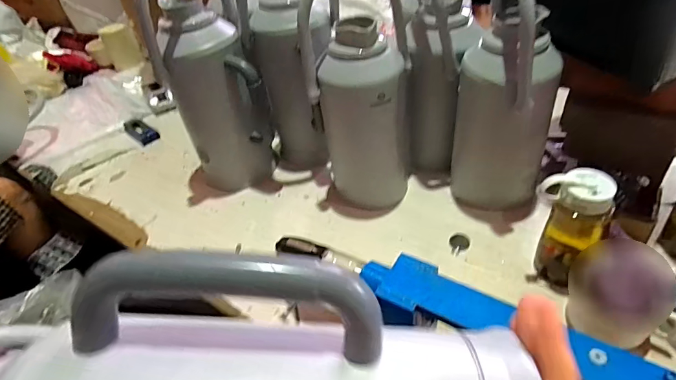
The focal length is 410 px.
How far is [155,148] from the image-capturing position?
1.084 m

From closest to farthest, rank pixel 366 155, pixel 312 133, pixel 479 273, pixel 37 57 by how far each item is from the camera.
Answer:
pixel 479 273, pixel 366 155, pixel 312 133, pixel 37 57

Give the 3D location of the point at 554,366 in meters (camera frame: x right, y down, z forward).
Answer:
(0.133, 0.107, 0.245)

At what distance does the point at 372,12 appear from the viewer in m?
1.001

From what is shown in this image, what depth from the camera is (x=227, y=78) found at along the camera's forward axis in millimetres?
773

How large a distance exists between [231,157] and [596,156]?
72.3 centimetres

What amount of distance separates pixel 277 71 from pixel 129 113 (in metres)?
0.657

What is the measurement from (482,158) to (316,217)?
0.343 metres

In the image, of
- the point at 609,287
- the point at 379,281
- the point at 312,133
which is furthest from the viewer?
the point at 312,133

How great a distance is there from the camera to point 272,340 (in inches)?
10.87

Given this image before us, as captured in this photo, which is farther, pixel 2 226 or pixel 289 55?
pixel 2 226

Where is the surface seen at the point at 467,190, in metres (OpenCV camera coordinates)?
(0.258, 0.000, 0.793)

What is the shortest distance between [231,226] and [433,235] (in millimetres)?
405

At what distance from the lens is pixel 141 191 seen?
3.172 ft

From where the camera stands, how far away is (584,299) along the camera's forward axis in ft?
1.868

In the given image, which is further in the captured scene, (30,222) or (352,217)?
(30,222)

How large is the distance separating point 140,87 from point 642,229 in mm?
1383

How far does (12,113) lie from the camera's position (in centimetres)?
110.0

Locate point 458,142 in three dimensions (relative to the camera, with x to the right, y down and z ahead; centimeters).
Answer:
(23.2, -9.0, 75.9)

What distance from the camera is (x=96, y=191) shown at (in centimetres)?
99.5

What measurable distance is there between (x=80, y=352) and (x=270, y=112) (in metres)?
0.708

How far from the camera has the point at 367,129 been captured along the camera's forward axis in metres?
0.732

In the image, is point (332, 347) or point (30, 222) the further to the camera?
point (30, 222)
